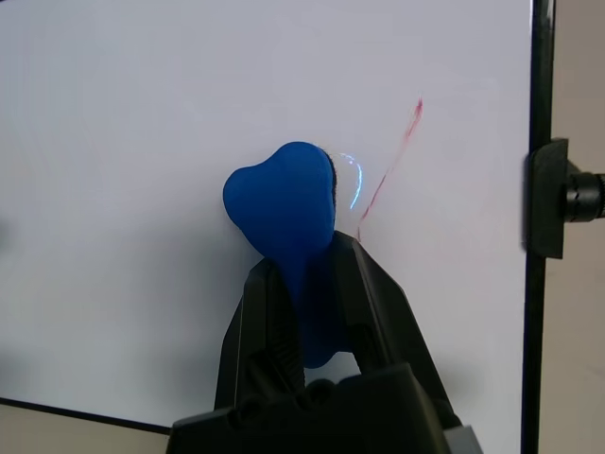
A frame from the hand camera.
Point to the eraser.

column 288, row 209

